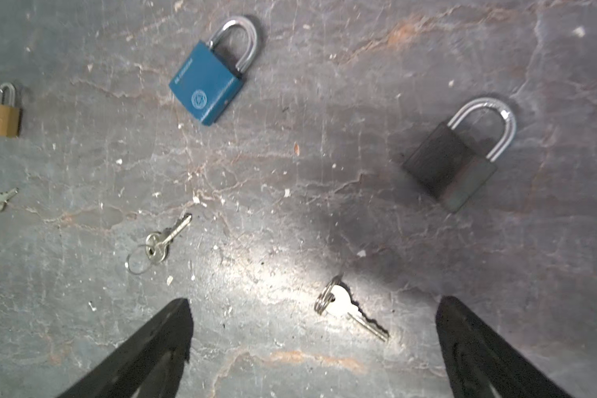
If you push the small brass padlock at [4, 112] sideways from its left side, as seen from the camera, does it move toward the gripper or away from the gripper?
A: toward the gripper
B: away from the gripper
-> A
If a printed copy of the photo were rotated by 180 degrees twice, where would the key at [1, 198] be, right or left?
A: right
B: left
-> B
If a spotlight crossed the photo starting at the left edge, would it light the key at [1, 198] before or after lighting the centre?
A: after
B: before
-> B
